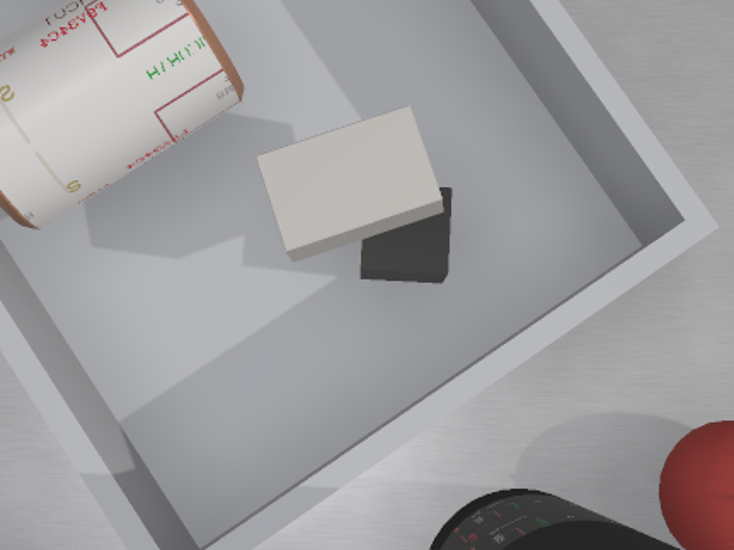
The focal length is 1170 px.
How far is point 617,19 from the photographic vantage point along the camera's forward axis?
0.548 meters

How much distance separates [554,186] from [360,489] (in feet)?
0.536

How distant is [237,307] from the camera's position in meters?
0.529

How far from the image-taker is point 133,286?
529 millimetres

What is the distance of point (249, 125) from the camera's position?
0.538m

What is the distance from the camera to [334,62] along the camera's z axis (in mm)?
542

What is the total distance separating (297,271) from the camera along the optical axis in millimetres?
531

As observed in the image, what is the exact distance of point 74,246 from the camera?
531mm

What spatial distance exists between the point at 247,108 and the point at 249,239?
6.1 centimetres

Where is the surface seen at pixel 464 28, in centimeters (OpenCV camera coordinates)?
(4.6, -11.6, 54.4)

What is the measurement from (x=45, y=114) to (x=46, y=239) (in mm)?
84

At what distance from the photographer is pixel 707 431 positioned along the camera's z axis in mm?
488

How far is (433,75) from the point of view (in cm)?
54.2

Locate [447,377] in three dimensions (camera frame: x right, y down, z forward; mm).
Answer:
(36, 46, 525)

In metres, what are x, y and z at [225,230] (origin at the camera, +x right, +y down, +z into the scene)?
(-0.064, -0.020, 0.533)
